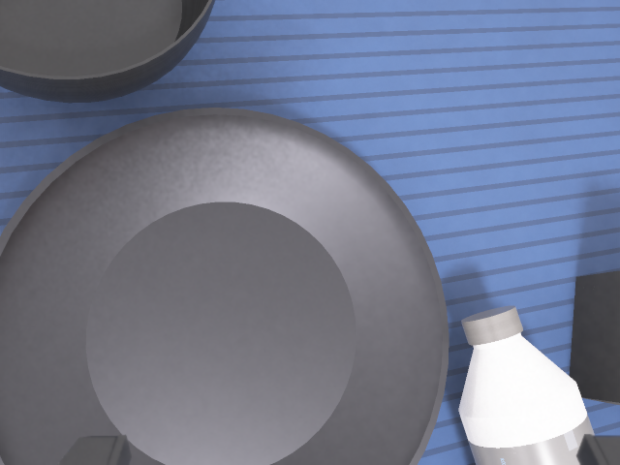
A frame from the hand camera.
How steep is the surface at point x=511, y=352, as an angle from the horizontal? 34 degrees
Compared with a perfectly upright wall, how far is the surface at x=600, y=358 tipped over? 0 degrees
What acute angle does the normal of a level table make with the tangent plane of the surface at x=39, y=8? 90 degrees
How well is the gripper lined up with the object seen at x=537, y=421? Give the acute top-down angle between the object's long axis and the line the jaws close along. 72 degrees
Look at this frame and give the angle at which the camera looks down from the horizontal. 72 degrees
